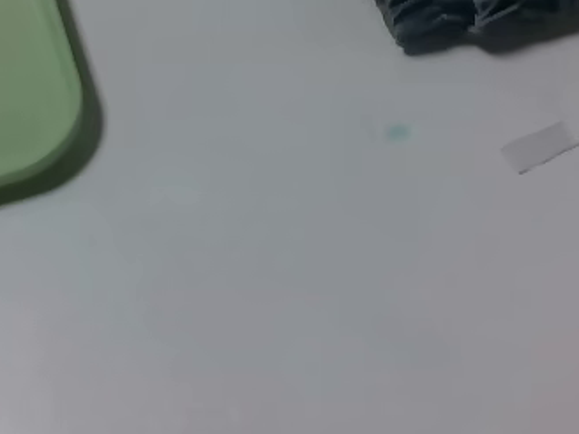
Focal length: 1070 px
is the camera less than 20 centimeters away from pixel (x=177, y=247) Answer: No.
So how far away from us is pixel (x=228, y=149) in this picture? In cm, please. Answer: Pixel (x=228, y=149) sits about 40.4 centimeters away.
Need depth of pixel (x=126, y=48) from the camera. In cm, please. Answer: Somewhere near 42.4 centimeters.
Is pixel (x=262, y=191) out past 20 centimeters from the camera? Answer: Yes.
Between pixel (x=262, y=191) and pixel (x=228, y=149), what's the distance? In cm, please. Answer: They're about 2.2 centimeters apart.
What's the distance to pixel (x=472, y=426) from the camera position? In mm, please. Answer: Its depth is about 360 millimeters.
